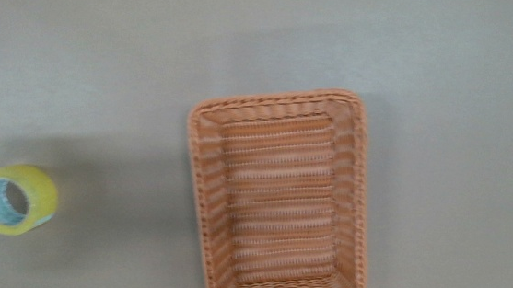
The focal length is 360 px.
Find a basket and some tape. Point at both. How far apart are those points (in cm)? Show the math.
Basket: pixel (281, 202), depth ≈ 57.2 cm
Tape: pixel (14, 199), depth ≈ 60.8 cm
Difference in the image plane ≈ 45.8 cm
Depth difference = 60.8 − 57.2 = 3.6 cm
Distance = √(difference in the image plane² + depth difference²) = √(45.8² + 3.6²) = 45.9 cm
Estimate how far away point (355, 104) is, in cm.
47.6
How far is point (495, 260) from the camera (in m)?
0.582
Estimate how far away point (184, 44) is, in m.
0.529
